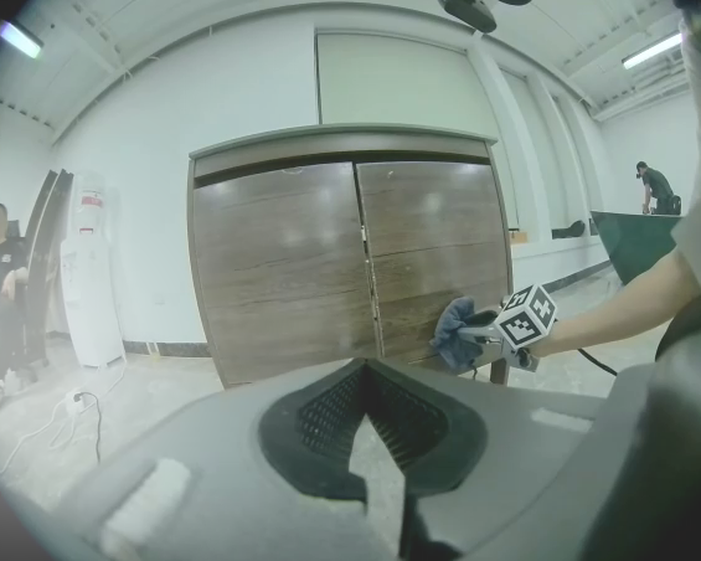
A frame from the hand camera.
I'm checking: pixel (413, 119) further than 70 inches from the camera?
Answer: nope
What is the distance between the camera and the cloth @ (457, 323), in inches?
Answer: 14.4 inches
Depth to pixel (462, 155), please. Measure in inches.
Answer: 14.1 inches
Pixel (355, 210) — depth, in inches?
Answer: 14.0 inches
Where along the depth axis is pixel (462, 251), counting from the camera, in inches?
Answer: 14.9 inches
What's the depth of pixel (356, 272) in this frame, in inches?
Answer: 14.5 inches
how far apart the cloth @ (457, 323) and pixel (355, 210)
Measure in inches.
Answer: 12.7 inches
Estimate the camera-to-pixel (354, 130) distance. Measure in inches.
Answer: 13.0 inches
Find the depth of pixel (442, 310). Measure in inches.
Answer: 15.2 inches
